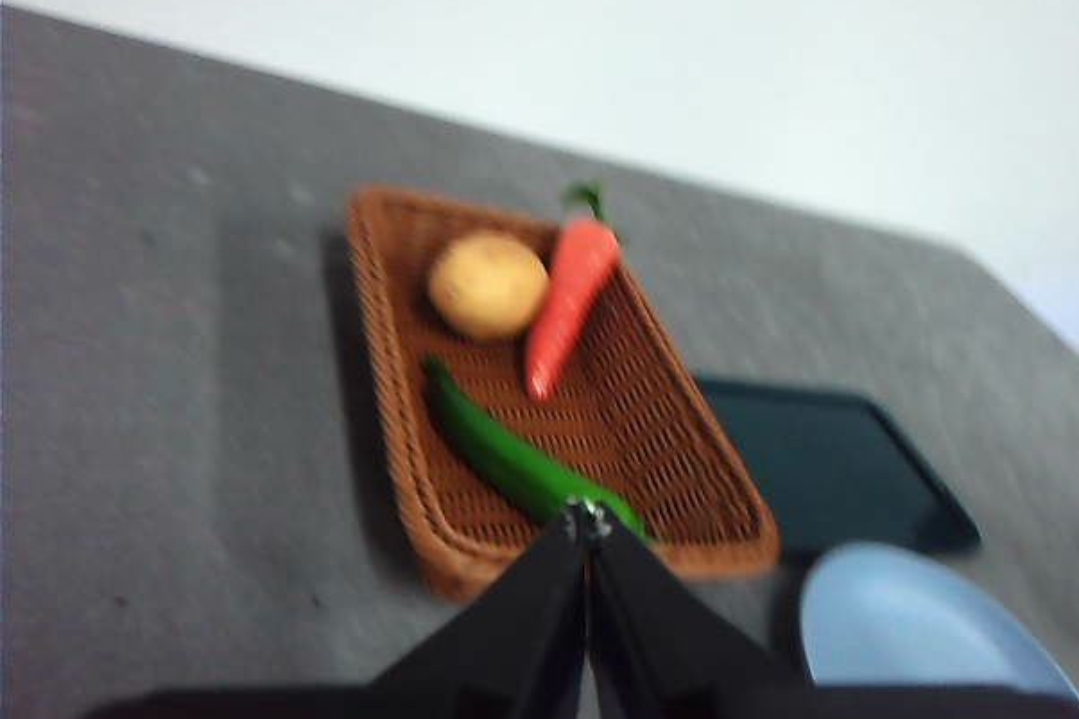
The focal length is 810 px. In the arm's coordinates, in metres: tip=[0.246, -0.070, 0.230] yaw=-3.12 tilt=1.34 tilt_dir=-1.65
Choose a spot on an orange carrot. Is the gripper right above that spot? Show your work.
Orange carrot: pixel (570, 298)
Going straight down, the gripper lands: below the picture
Gap right in the picture: about 0.055 m
Gap up in the picture: about 0.355 m
Picture right, in the arm's axes = (cos(yaw), sin(yaw)) = (cos(-3.12), sin(-3.12)) = (-1.000, -0.022)
Picture up, in the arm's axes = (-sin(yaw), cos(yaw)) = (0.022, -1.000)
Move = gap right * picture right + gap up * picture up = 0.055 * (-1.000, -0.022) + 0.355 * (0.022, -1.000) = (-0.047, -0.356) m
Target = tip + move = (0.246, -0.070) + (-0.047, -0.356) = (0.199, -0.426) m
Length of the move = sqrt((-0.047)^2 + (-0.356)^2) = 0.359 m
Lined up (within 0.02 m)? 0.359 >= 0.02, so no
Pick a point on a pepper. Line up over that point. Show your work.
Pepper: pixel (511, 447)
Going straight down, the gripper lands: below the picture
Gap right in the picture: about 0.033 m
Gap up in the picture: about 0.222 m
Picture right, in the arm's axes = (cos(yaw), sin(yaw)) = (cos(-3.12), sin(-3.12)) = (-1.000, -0.022)
Picture up, in the arm's axes = (-sin(yaw), cos(yaw)) = (0.022, -1.000)
Move = gap right * picture right + gap up * picture up = 0.033 * (-1.000, -0.022) + 0.222 * (0.022, -1.000) = (-0.028, -0.223) m
Target = tip + move = (0.246, -0.070) + (-0.028, -0.223) = (0.218, -0.293) m
Length of the move = sqrt((-0.028)^2 + (-0.223)^2) = 0.225 m
Lined up before the move (within 0.02 m)? 0.225 >= 0.02, so no
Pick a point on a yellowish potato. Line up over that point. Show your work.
Yellowish potato: pixel (486, 284)
Going straight down, the gripper lands: below the picture
Gap right in the picture: about -0.001 m
Gap up in the picture: about 0.321 m
Picture right, in the arm's axes = (cos(yaw), sin(yaw)) = (cos(-3.12), sin(-3.12)) = (-1.000, -0.022)
Picture up, in the arm's axes = (-sin(yaw), cos(yaw)) = (0.022, -1.000)
Move = gap right * picture right + gap up * picture up = -0.001 * (-1.000, -0.022) + 0.321 * (0.022, -1.000) = (0.008, -0.321) m
Target = tip + move = (0.246, -0.070) + (0.008, -0.321) = (0.254, -0.391) m
Length of the move = sqrt(0.008^2 + (-0.321)^2) = 0.321 m
Lined up before the move (within 0.02 m)? 0.321 >= 0.02, so no
